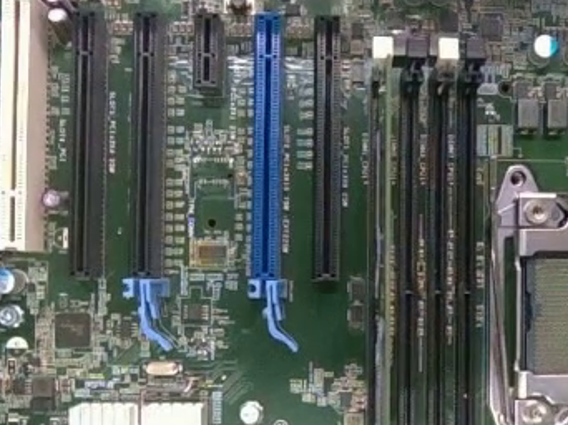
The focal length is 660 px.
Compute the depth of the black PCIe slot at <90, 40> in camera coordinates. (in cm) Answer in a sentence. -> The black PCIe slot at <90, 40> lies at roughly 21.9 centimetres from the camera.
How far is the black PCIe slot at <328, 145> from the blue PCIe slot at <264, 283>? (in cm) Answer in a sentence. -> In the real scene, the black PCIe slot at <328, 145> and the blue PCIe slot at <264, 283> are separated by 5.3 centimetres, point to point.
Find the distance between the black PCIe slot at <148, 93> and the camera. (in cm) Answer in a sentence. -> The black PCIe slot at <148, 93> lies at roughly 22.0 centimetres from the camera.
